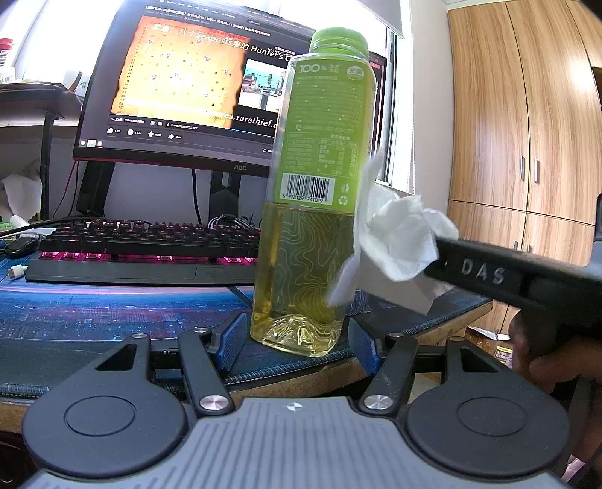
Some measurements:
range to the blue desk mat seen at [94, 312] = 14.3 centimetres
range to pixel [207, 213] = 56.0 centimetres
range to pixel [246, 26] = 39.5 centimetres
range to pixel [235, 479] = 3.8 centimetres
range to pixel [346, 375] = 15.1 centimetres
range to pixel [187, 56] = 36.6 centimetres
